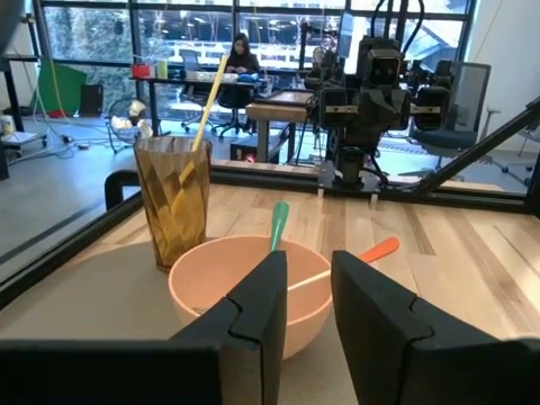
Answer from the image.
deeper object, the spot at pixel (214, 35) vs the spot at pixel (275, 159) - the spot at pixel (214, 35)
distance camera to the spot at pixel (322, 95) - 0.5 m
closer one (the spot at pixel (488, 43), the spot at pixel (388, 197)) - the spot at pixel (388, 197)
